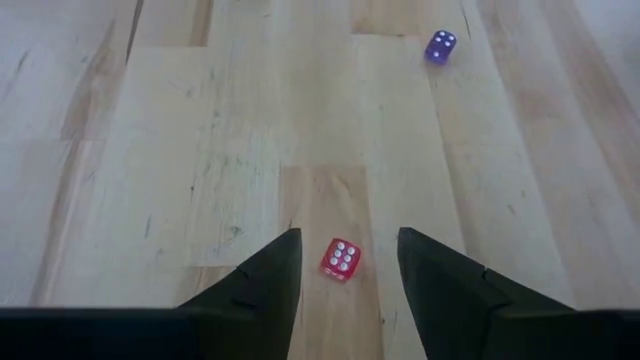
[request] dist the surface at (173,279) to the surface at (61,142)? In inches, please. Digits only.
[reply] 3.7
[request] Is the surface at (490,155) or the surface at (173,279) the nearer one?
[reply] surface at (173,279)
[request] Less than 5 inches from the camera: is that where the surface at (563,158) is? True or false?
[reply] false
[request] Work out how far the surface at (611,73) is from the camera's viewpoint. In inches, please. Digits only.
[reply] 7.9
[request] Which of the surface at (61,142) and the surface at (264,44) is the camera farther from?
[reply] surface at (264,44)
[request] How distant is the surface at (264,44) from the surface at (611,73)? In inches, please. Digits only.
[reply] 8.5
